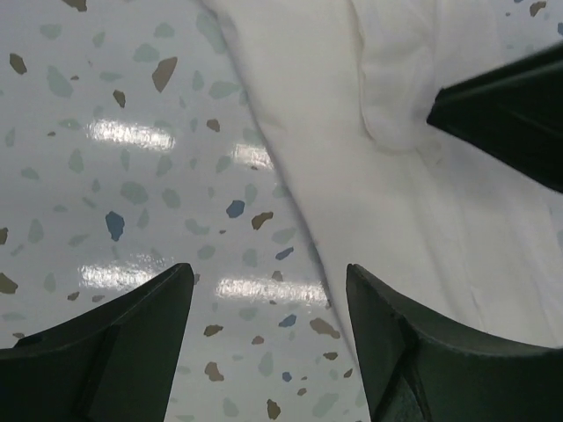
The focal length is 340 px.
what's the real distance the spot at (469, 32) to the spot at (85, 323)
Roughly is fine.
35 cm
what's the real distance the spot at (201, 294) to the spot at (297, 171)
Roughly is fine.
12 cm
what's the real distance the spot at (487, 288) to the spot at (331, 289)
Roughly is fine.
16 cm
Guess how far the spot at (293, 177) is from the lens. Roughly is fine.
28 cm
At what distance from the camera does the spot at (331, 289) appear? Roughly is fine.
29 cm
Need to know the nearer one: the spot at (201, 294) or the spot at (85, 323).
the spot at (85, 323)
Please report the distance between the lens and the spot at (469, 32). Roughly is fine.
30 cm
